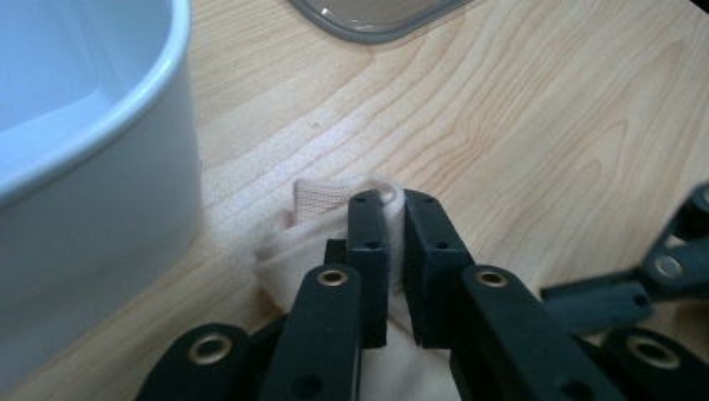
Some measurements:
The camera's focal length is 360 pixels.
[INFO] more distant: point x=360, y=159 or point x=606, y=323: point x=360, y=159
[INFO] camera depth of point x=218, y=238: 4.8 inches
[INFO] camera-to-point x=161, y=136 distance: 2.4 inches
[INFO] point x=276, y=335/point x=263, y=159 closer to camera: point x=276, y=335
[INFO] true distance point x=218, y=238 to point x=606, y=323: 4.4 inches
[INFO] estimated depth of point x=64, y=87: 4.7 inches
